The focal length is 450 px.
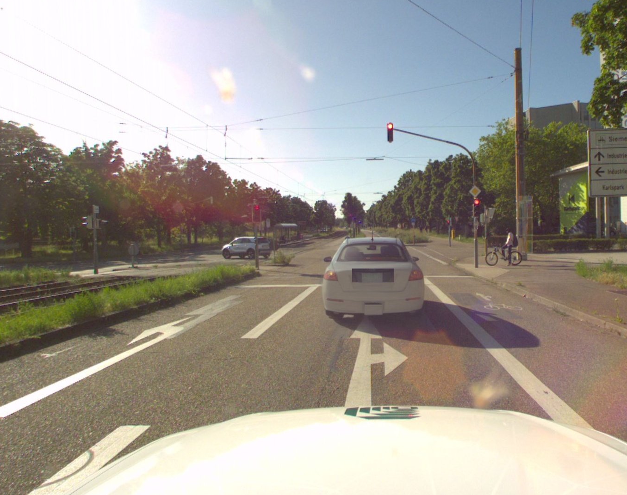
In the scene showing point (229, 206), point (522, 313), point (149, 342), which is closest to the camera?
point (149, 342)

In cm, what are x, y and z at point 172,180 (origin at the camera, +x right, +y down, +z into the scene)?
(-1724, -854, 6000)

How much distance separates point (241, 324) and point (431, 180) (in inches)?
2866

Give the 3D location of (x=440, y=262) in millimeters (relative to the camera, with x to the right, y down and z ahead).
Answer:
(7207, 827, 24204)

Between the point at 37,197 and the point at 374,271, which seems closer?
the point at 374,271

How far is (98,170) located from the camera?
46.7 m

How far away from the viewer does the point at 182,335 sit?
737cm

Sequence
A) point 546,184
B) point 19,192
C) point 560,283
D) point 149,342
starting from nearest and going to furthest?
point 149,342
point 560,283
point 19,192
point 546,184

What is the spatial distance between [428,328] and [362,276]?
145 cm

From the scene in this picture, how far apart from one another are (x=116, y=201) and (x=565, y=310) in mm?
57995

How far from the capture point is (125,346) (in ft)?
22.4

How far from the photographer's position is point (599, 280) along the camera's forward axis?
12391 millimetres

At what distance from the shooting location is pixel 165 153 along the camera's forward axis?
60.3 meters

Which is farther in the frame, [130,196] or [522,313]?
[130,196]

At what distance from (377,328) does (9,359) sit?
499 cm

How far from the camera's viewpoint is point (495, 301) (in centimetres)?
995

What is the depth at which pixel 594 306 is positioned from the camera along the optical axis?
807cm

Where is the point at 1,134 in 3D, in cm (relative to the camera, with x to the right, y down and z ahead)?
(-2683, -986, 4353)

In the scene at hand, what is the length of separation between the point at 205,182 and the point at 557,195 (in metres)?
50.2

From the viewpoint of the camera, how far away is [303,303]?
411 inches

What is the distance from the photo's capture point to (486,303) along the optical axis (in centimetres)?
955

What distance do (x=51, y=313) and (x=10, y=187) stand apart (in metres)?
40.6
